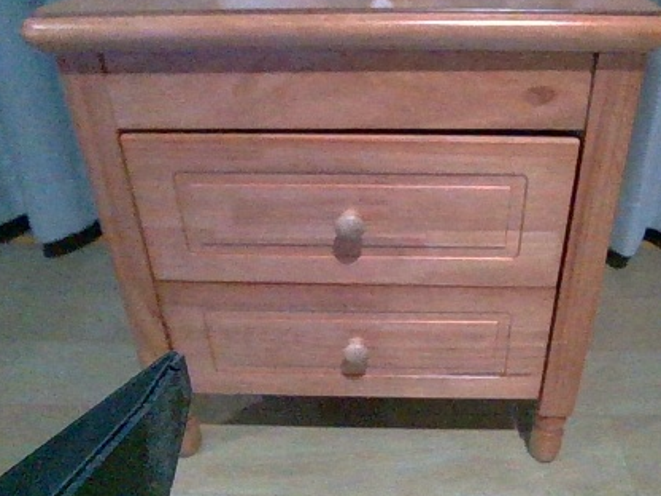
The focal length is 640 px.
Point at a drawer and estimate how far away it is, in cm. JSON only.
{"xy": [437, 210], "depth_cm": 55.6}
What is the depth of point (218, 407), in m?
0.815
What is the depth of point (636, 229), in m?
1.009
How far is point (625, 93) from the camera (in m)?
0.497
